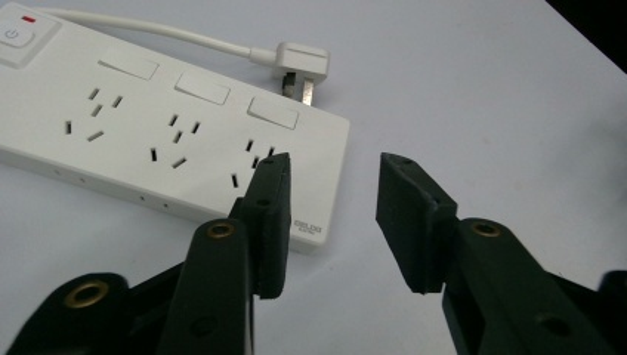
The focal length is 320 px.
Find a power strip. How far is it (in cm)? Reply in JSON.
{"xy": [127, 123], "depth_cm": 17.2}
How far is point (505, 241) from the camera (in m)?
0.070
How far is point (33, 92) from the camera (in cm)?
16.7
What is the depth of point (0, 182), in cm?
16.8
